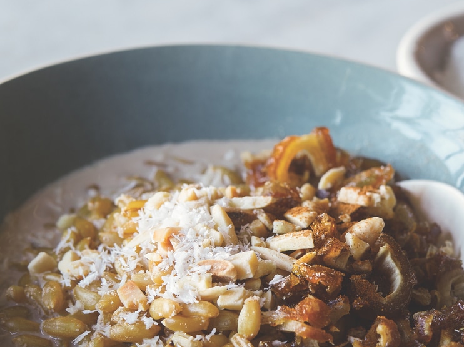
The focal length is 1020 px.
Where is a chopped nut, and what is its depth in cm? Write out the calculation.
Position in the image: (292, 241)
Opposite edges: (267, 244), (313, 238)
Size in the image = √((313 − 267)² + (244 − 238)²) = 46 px
True size ≈ 1.3 cm
Depth = focal length × true size / size in the image = 1020 × 1.3 / 46 = 28.8 cm
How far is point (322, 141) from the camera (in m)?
0.340
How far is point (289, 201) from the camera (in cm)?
30.7
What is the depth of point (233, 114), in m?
0.368
